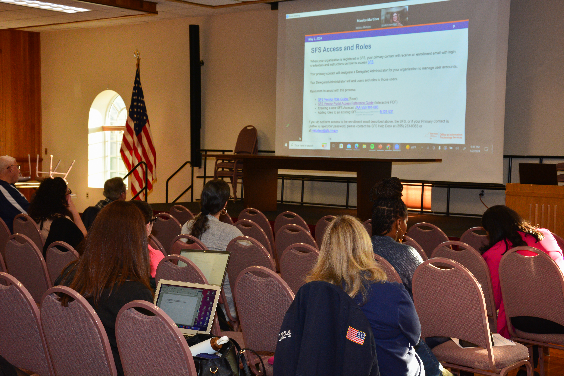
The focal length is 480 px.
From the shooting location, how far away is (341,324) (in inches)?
57.6

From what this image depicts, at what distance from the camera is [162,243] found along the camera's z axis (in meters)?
4.29

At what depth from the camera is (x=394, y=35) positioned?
6680 mm

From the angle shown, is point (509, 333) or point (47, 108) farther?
point (47, 108)

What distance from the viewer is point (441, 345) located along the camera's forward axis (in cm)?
219

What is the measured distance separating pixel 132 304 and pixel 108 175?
10.4m

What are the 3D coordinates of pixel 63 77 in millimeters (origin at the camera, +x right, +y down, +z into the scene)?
(-5124, -2594, 11391)

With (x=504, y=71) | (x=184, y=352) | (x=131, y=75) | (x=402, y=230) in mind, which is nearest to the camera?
(x=184, y=352)

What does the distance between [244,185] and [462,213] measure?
10.6 ft

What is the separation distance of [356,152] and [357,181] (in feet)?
4.64

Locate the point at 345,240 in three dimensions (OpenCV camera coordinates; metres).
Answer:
(0.22, 0.18, 1.66)

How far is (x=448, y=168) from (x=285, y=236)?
3.81m

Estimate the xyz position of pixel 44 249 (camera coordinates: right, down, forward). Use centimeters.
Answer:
(-154, 40, 315)

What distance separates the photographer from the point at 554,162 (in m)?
6.45

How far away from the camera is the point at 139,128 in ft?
30.9

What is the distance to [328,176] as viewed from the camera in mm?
8398

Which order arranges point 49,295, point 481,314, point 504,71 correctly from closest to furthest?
point 49,295, point 481,314, point 504,71

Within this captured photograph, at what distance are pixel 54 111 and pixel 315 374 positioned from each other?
38.7 feet

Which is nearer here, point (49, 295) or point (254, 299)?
point (49, 295)

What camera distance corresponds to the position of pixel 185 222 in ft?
16.6

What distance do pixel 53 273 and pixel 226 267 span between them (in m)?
1.15

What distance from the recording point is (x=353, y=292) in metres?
1.57

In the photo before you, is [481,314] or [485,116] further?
[485,116]
